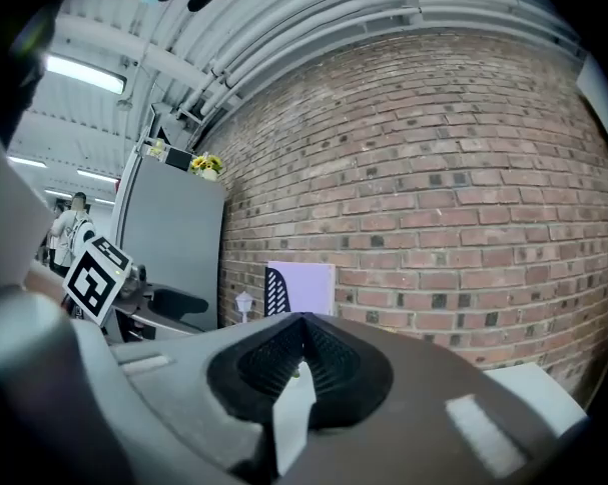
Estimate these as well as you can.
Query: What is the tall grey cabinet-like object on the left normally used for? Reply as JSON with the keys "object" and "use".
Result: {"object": "tall grey cabinet-like object", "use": "storing things"}
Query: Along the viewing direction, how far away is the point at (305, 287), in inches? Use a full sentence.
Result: Along the camera's viewing axis, the point at (305, 287) is 18.5 in out.
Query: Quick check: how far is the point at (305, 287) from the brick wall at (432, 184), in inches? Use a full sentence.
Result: Between the point at (305, 287) and the brick wall at (432, 184), the distance is 20.2 in.
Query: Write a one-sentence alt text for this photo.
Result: A wide-angle view from a robot gripper shows a brick wall, a tall grey cabinet-like unit topped with yellow flowers, and white pipes along the ceiling.
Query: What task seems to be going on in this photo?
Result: A gripper with dark fingers appears to be holding a thin white object, though what it will do with it isn't clear.
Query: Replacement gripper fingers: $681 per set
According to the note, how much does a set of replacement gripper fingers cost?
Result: $681 per set
